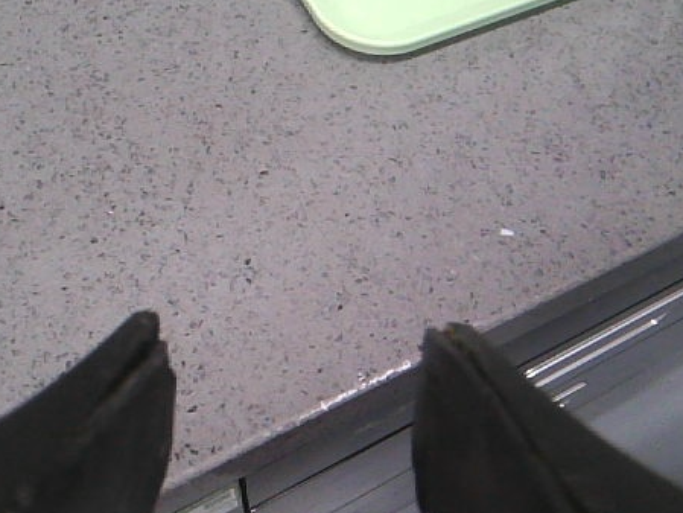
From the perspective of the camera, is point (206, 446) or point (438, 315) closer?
point (206, 446)

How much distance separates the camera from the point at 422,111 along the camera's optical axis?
328 millimetres

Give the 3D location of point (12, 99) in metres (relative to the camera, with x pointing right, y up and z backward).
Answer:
(-0.143, 0.068, -0.316)

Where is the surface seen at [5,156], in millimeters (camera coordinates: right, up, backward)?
(-139, 41, -302)

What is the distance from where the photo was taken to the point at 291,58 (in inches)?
13.27

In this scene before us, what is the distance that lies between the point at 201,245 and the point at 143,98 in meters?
0.079

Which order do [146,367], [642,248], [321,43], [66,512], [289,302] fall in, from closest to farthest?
[66,512] → [146,367] → [289,302] → [642,248] → [321,43]

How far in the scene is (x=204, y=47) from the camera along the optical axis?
337 mm

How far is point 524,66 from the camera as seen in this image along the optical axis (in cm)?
34.4

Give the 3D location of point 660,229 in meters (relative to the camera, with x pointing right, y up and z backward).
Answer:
(0.128, 0.011, -0.308)

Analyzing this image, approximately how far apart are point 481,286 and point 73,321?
0.501 feet

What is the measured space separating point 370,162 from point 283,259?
0.059 meters

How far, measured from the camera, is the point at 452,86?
0.336m

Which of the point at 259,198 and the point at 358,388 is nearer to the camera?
the point at 358,388

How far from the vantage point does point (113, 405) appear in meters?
0.090

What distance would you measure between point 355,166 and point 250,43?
83mm

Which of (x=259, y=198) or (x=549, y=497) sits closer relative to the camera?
(x=549, y=497)

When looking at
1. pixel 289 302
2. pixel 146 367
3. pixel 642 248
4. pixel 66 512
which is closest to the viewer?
pixel 66 512

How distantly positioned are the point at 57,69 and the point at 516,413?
295 millimetres

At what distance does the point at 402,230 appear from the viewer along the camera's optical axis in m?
0.299

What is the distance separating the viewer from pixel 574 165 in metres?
0.320

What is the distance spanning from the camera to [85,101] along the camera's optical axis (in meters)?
0.318

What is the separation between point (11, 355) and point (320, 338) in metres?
0.110
